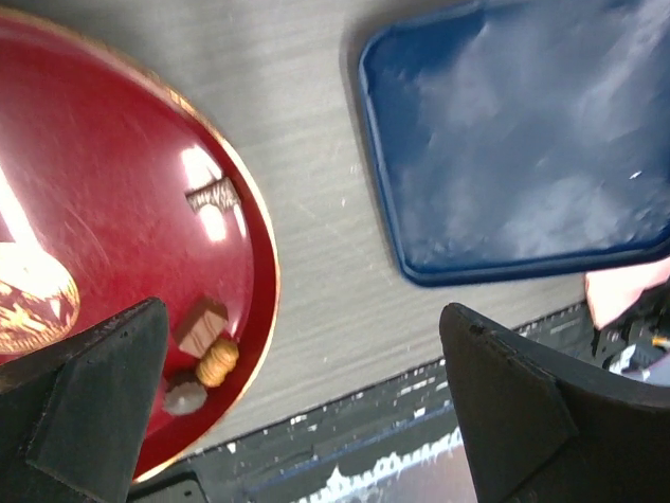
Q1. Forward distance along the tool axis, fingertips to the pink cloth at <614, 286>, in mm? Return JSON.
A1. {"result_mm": 174}

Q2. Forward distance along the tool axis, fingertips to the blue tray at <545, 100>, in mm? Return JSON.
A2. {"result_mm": 155}

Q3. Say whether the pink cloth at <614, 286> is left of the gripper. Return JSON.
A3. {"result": false}

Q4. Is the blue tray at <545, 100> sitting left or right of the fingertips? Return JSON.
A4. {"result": "right"}

